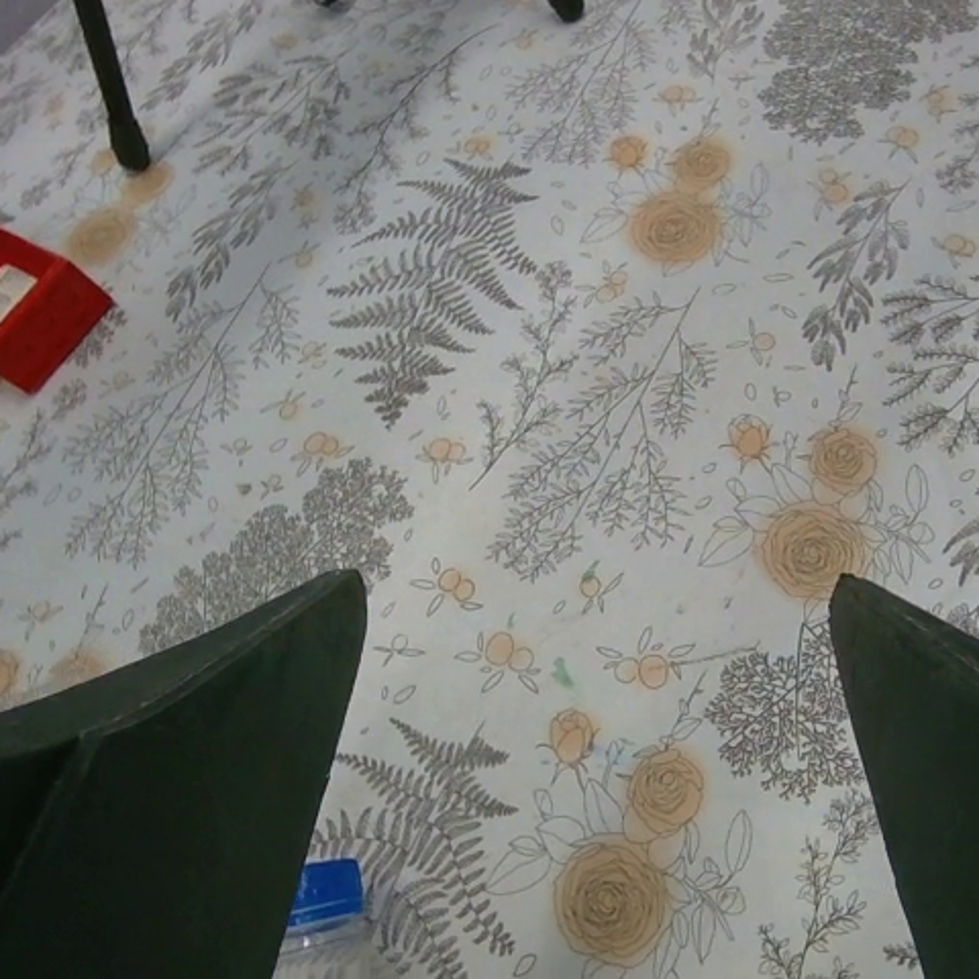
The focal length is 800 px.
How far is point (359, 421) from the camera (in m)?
0.363
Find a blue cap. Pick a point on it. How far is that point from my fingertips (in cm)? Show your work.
Where the fingertips would meet: at (598, 593), depth ≈ 14.9 cm
Blue cap: at (329, 892), depth ≈ 24.8 cm
Forward = object depth − fingertip depth = 24.8 − 14.9 = 9.9 cm
Right of the fingertips ≈ -8.5 cm
Down from the fingertips ≈ 10.6 cm
Straight-line distance = √(forward² + right² + down²) = √(9.9² + (-8.5)² + 10.6²) = 16.8 cm
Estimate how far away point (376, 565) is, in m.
0.335
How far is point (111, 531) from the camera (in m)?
0.359
